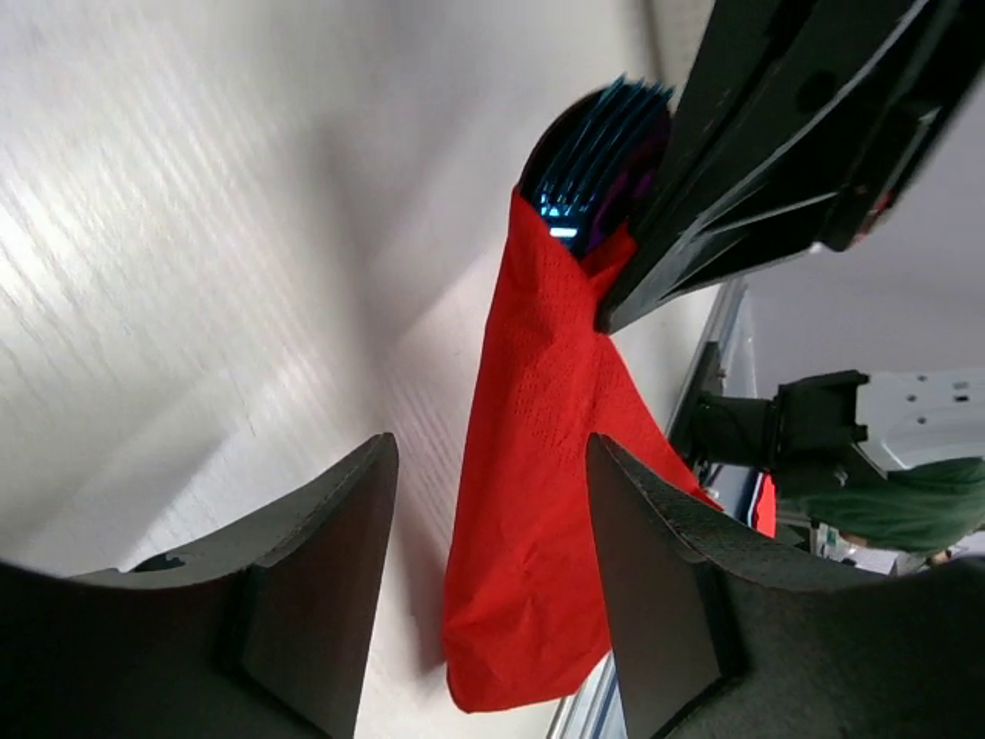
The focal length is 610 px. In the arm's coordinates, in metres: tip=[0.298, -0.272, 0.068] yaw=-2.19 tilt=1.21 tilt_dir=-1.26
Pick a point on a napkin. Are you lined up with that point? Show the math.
Napkin: at (542, 510)
Going straight down, the gripper lands at: (320, 432)
Error right in the picture ≈ 0.059 m
Error up in the picture ≈ -0.029 m
Picture right, in the arm's axes = (cos(yaw), sin(yaw)) = (cos(-2.19), sin(-2.19)) = (-0.580, -0.814)
Picture up, in the arm's axes = (-sin(yaw), cos(yaw)) = (0.814, -0.580)
Move = error right × picture right + error up × picture up = 0.059 × (-0.580, -0.814) + (-0.029) × (0.814, -0.580) = (-0.058, -0.031) m
Target = tip + move = (0.298, -0.272) + (-0.058, -0.031) = (0.240, -0.303) m
Distance to move = √((-0.058)² + (-0.031)²) = 0.066 m
Lined up (within 0.02 m)? 0.066 ≥ 0.02, so no
